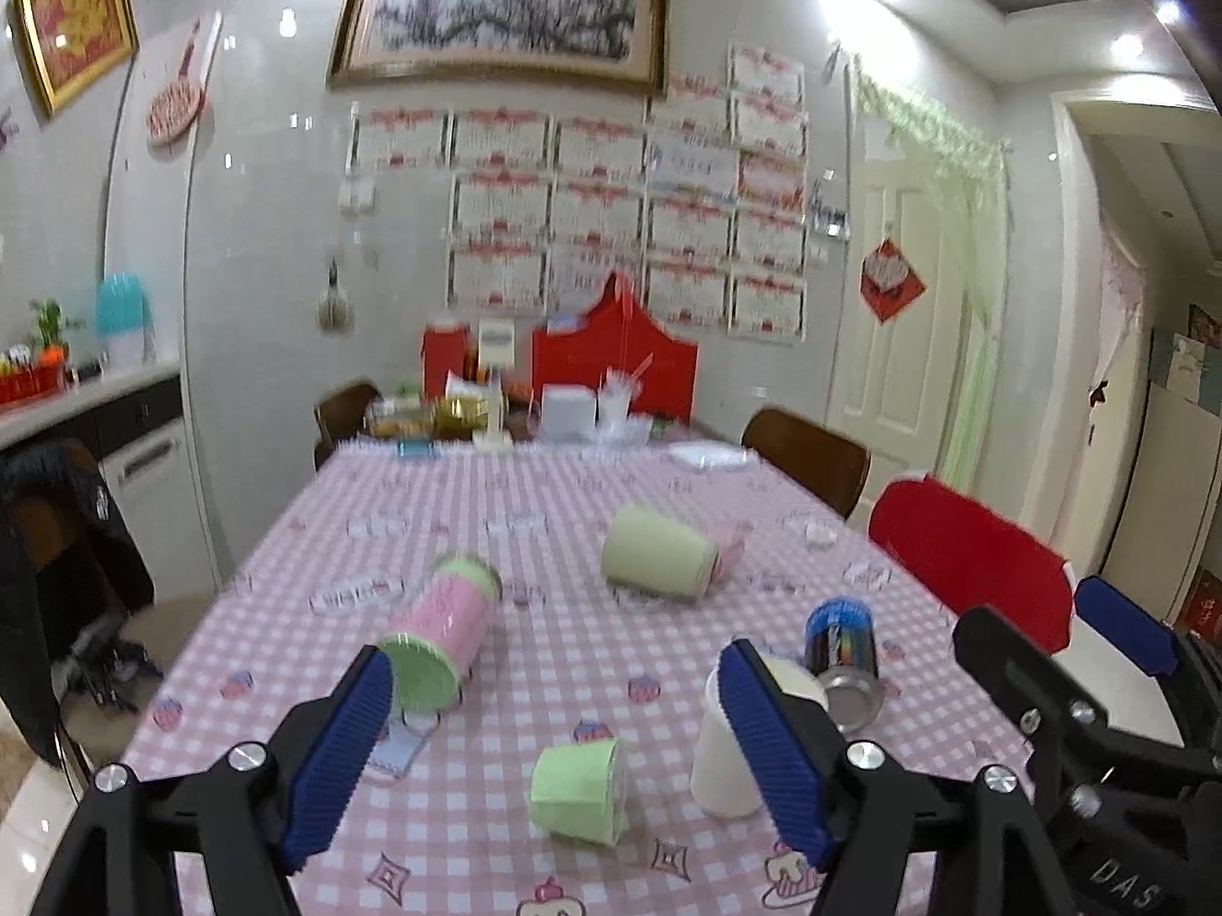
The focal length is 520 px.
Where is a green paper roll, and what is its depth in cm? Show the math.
Position in the image: (653, 553)
Opposite edges: (607, 537), (711, 572)
Size in the image = √((711 - 607)² + (572 - 537)²) = 110 px
Real size ≈ 10.8 cm
Distance = focal length × real size / size in the image = 520 × 10.8 / 110 = 51.1 cm
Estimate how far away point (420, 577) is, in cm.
52.5
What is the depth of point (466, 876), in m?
0.231
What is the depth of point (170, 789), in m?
0.063
